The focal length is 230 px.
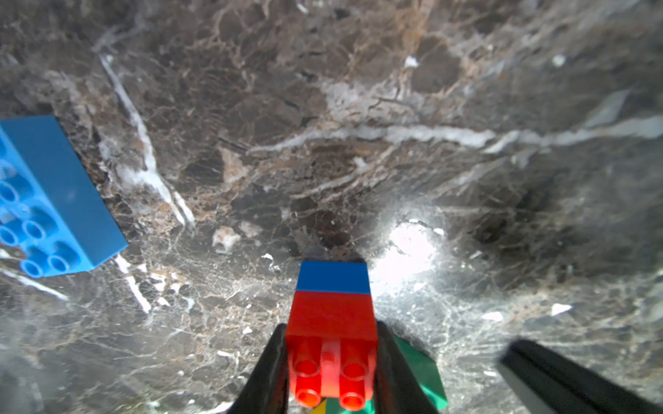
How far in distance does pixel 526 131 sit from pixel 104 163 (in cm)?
17.7

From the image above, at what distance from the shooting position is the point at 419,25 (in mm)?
76

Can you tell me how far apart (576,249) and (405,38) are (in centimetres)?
10.8

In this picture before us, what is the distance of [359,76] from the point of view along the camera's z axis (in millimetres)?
83

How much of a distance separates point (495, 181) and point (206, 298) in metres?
0.153

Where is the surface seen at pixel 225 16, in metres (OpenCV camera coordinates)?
(-0.035, -0.060, 0.081)

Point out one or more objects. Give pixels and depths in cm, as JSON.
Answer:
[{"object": "blue plastic brick", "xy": [333, 275], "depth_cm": 10.4}, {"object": "red studded plastic brick", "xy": [332, 312], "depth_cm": 8.7}]

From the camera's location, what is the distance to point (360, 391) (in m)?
0.077

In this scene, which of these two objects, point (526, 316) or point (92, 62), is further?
point (526, 316)

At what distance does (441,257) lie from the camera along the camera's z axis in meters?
0.106

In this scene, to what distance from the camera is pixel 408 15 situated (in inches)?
2.96

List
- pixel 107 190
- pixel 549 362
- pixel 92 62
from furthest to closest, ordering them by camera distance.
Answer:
pixel 107 190, pixel 92 62, pixel 549 362

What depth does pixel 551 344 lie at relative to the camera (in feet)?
0.387

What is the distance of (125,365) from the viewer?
167 millimetres

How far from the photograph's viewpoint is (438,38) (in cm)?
7.7

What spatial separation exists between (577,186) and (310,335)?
113mm

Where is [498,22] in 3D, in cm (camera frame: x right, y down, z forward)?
(5.5, -5.3, 7.3)

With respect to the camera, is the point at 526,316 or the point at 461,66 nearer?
the point at 461,66
